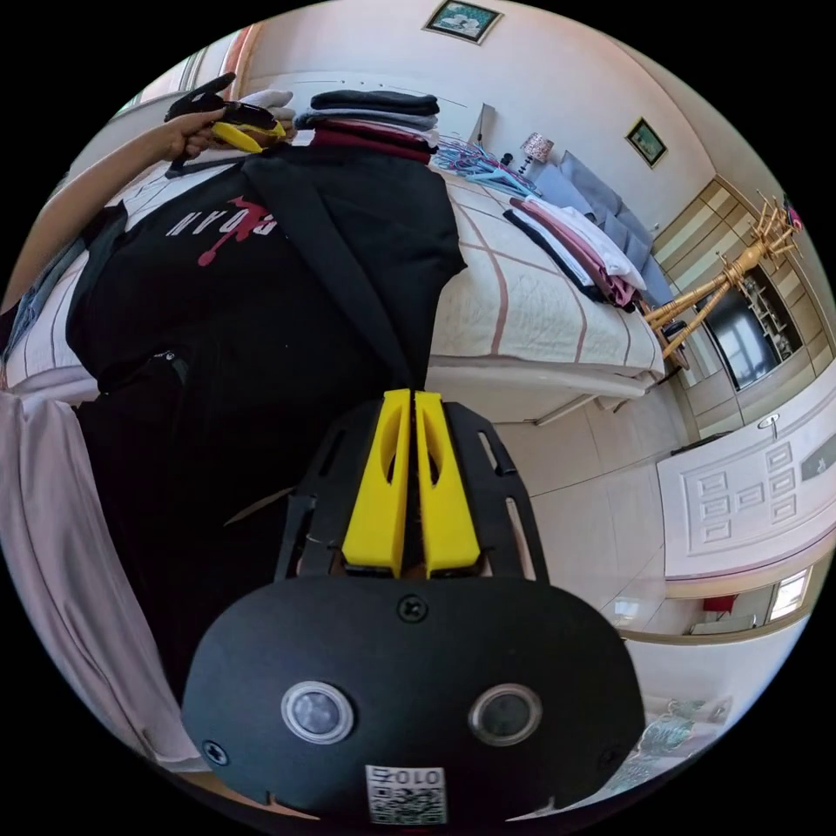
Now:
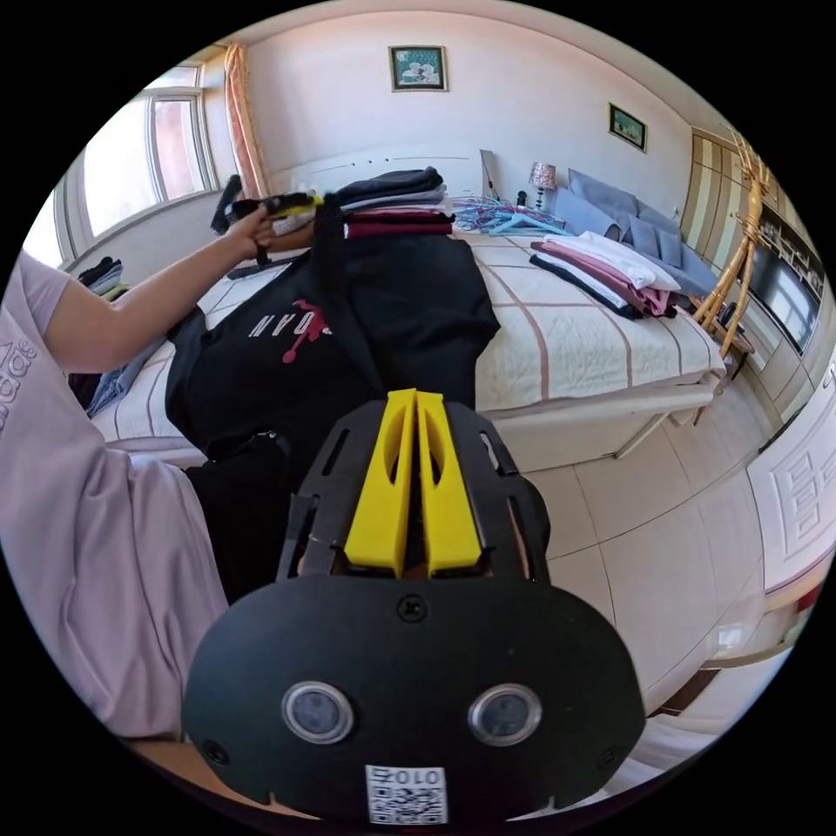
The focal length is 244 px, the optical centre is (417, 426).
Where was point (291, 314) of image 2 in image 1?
[221, 211]
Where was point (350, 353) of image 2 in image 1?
[282, 260]
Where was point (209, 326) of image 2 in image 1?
[128, 227]
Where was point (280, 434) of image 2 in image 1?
[179, 356]
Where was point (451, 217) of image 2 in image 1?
[433, 148]
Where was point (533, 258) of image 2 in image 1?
[508, 212]
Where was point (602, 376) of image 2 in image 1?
[553, 345]
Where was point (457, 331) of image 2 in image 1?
[417, 257]
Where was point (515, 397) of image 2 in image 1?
[464, 345]
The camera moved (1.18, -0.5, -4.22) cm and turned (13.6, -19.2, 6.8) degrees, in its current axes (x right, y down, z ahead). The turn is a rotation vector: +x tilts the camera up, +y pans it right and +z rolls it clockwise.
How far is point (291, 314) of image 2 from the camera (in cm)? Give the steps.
Same point in image 1: (221, 211)
Lens distortion: too large to triangulate
Depth ~ 33.8 cm
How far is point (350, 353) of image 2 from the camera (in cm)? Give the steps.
Same point in image 1: (282, 260)
Lens distortion: too large to triangulate
Depth ~ 28.4 cm
